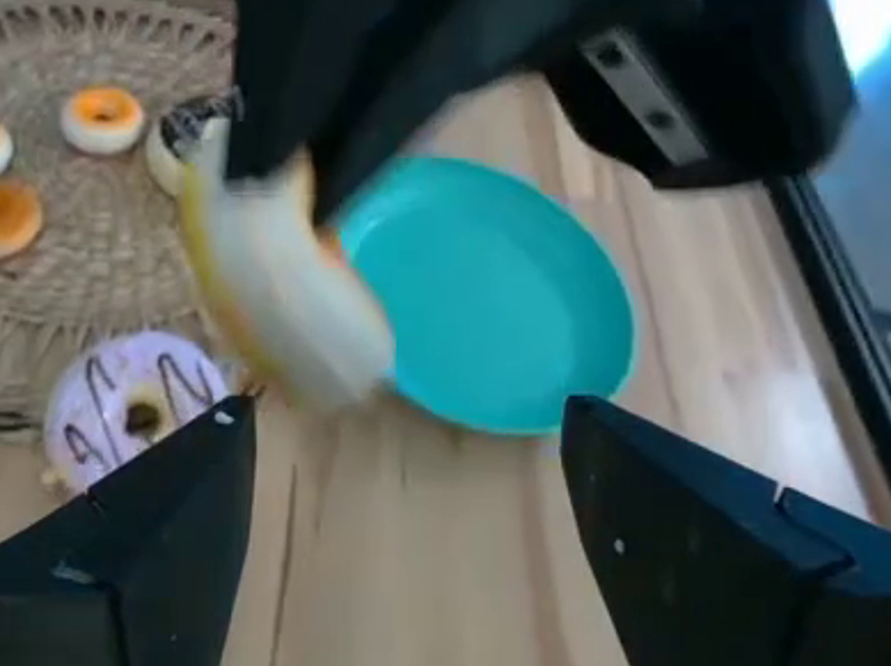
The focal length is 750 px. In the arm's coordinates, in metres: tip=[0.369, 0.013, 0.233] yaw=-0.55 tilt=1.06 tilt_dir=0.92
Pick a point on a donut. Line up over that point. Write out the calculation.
Donut: pixel (280, 278)
Where the gripper would land: below the image
Gap right in the image ≈ -0.024 m
Gap up in the image ≈ 0.011 m
Image right, in the arm's axes = (cos(yaw), sin(yaw)) = (cos(-0.55), sin(-0.55)) = (0.853, -0.523)
Image up, in the arm's axes = (-sin(yaw), cos(yaw)) = (0.523, 0.853)
Move = gap right × image right + gap up × image up = -0.024 × (0.853, -0.523) + 0.011 × (0.523, 0.853) = (-0.015, 0.022) m
Goal = tip + move = (0.369, 0.013) + (-0.015, 0.022) = (0.354, 0.035) m
Distance to move = √((-0.015)² + 0.022²) = 0.027 m
Lined up before moving (within 0.02 m)? 0.027 ≥ 0.02, so no
